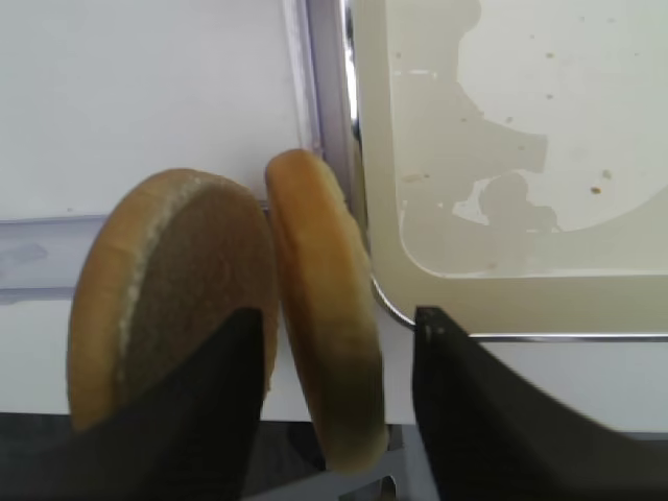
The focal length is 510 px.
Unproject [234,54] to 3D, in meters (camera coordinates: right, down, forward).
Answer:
(-0.034, -0.057, 0.171)

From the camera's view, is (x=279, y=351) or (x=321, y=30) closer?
(x=321, y=30)

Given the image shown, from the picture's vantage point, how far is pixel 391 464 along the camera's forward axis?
42.5 centimetres

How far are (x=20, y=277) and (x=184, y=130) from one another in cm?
10.1

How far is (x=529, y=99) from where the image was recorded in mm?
162

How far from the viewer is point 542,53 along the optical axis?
15.7 centimetres

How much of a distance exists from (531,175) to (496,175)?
0.44 inches

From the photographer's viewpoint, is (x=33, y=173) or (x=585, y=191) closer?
(x=585, y=191)

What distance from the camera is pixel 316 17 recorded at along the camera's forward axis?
163 mm

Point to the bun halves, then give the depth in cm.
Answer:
[324,313], 10.7 cm

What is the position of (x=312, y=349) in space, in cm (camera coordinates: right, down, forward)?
(-0.5, 2.7, 11.0)

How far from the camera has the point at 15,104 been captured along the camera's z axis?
0.618ft

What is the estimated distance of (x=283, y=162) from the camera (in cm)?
13.4

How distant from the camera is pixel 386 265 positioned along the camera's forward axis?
0.185 metres

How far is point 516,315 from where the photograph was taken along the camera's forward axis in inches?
6.80

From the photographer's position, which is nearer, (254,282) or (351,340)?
(351,340)

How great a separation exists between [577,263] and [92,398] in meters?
0.155
